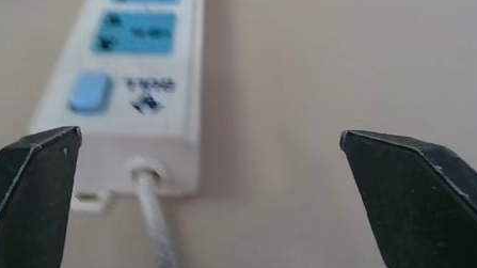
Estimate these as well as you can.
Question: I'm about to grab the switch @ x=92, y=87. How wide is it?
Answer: 0.5 in

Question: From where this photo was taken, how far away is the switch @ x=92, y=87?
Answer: 6.3 in

